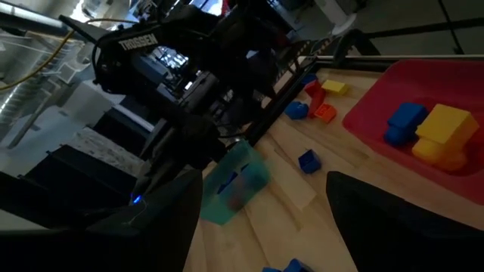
**Question:** If I wanted my jaws lined up with the small blue block near 310,162, how far would I slide sideways, in mm?
**Answer:** right 106 millimeters

**Question:** In gripper-forward terms, how far away is the orange block near 325,112 from the tips, in mm?
**Answer:** 377 millimeters

**Question:** How far ahead along the tool axis is the small blue block near 310,162 from the TCP, in mm?
**Answer:** 292 millimeters

**Question:** Which way is the orange block near 325,112, left or right of the gripper jaws?
**Answer:** right

